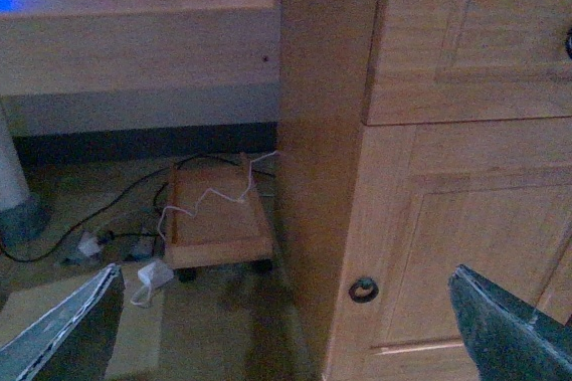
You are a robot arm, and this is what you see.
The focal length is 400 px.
Prompt: Robot, how far forward along the gripper's pointing direction is the drawer at column 474, row 20 from your fingertips (cm)? Format: JSON
Response: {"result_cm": 32.7}

Prompt: Which way is the drawer at column 474, row 20 from the fingertips, left or right, and how far (cm)? Format: JSON Positive means right.
Response: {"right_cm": 20.1}

